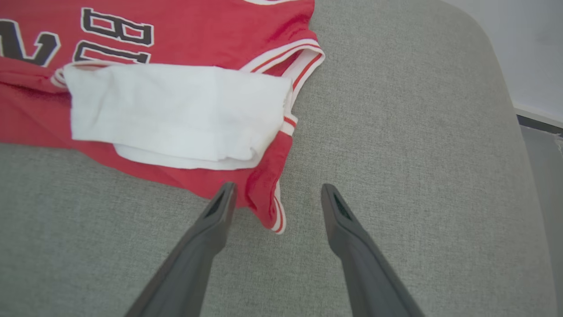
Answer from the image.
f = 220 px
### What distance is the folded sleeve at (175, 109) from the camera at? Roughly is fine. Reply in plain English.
The folded sleeve at (175, 109) has a depth from the camera of 0.12 meters.

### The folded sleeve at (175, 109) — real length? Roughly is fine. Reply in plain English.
The longest side of the folded sleeve at (175, 109) is approximately 0.11 meters.

